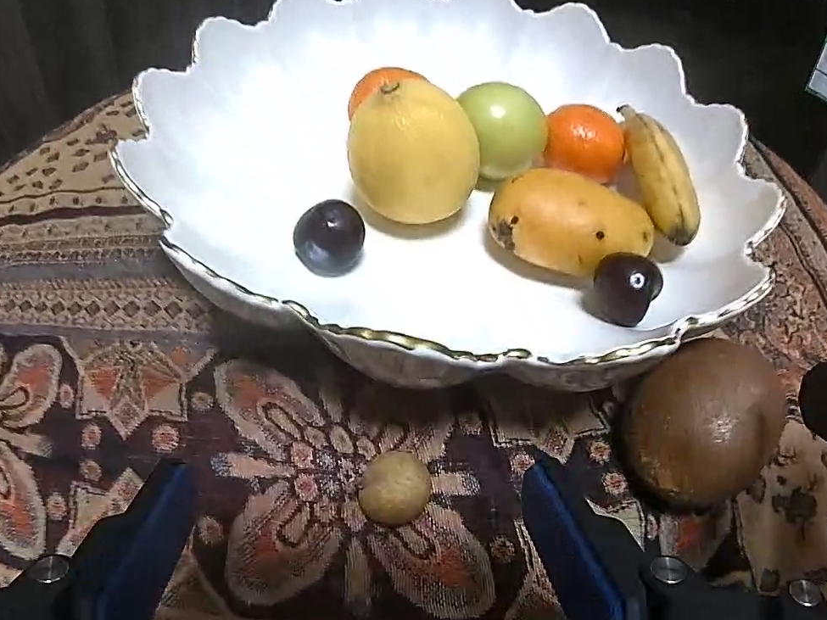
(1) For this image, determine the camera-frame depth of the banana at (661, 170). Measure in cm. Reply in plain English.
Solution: The banana at (661, 170) sits 19.7 cm from the camera.
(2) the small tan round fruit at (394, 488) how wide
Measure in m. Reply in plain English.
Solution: The real width of the small tan round fruit at (394, 488) is roughly 0.021 m.
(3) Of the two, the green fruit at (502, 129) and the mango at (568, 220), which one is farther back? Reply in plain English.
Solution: Between the green fruit at (502, 129) and the mango at (568, 220), the one lying at greater depth is the green fruit.
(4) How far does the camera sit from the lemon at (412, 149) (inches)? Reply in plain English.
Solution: In camera coordinates, the lemon at (412, 149) has a depth of 7.4 in.
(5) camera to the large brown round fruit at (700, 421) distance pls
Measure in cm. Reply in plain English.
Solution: The distance from the camera to the large brown round fruit at (700, 421) is 13.4 cm.
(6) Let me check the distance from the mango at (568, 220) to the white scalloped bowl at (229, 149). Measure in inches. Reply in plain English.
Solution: The distance of the mango at (568, 220) from the white scalloped bowl at (229, 149) is about 6.1 in.
